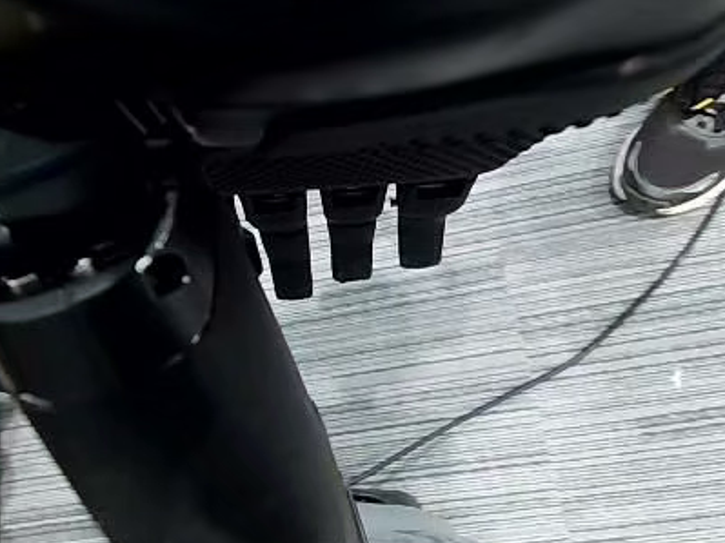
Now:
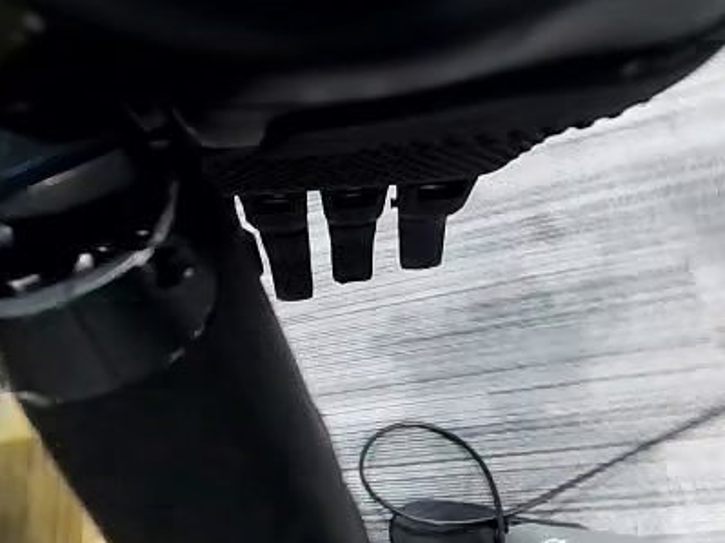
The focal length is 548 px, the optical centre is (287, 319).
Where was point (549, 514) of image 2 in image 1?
[378, 484]
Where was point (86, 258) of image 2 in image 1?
on the gripper
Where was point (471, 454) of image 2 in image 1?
hidden
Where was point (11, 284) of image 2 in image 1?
on the gripper
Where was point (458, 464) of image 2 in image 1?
hidden
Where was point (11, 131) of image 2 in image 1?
on the gripper
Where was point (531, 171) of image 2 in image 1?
hidden
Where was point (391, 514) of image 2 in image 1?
hidden
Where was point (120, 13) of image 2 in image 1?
on the gripper
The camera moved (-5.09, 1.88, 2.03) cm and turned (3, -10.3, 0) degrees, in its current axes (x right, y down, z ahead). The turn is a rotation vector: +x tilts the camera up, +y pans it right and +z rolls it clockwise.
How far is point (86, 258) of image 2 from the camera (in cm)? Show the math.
Same point in image 1: it moves with the camera, so can't triangulate
Depth by eye ≈ 7.1 cm
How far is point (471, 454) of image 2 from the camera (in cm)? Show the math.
Same point in image 1: hidden, so can't triangulate
Depth by eye ≈ 56.1 cm
